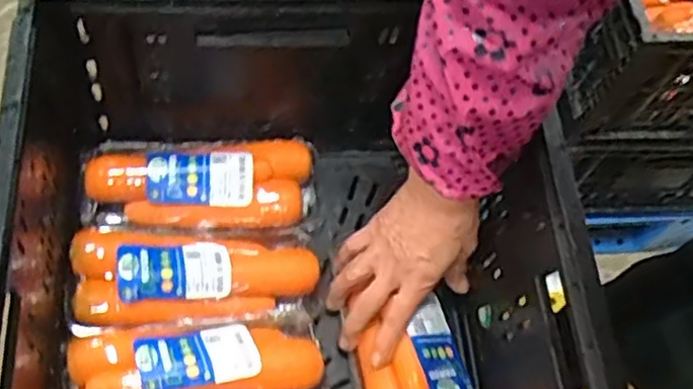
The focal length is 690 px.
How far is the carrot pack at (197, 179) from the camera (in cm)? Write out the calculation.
Edge pixels: (83, 184), (309, 184)
Physical size ≈ 22.3 cm
Size in pixels = 309 − 83 = 226 px
Depth = focal length × physical size ÷ size in pixels = 690 × 22.3 ÷ 226 = 68.1 cm
